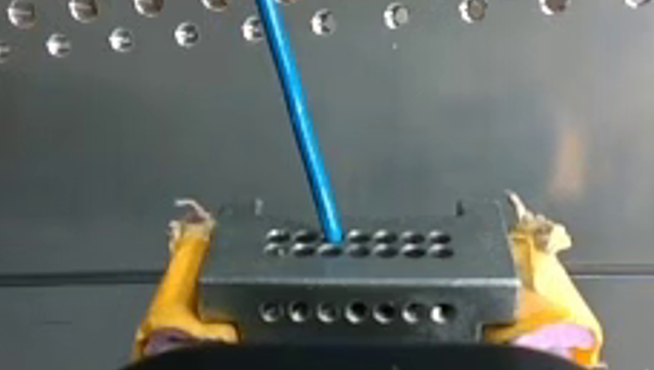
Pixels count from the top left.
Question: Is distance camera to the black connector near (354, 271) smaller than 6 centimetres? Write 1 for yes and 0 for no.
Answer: 0

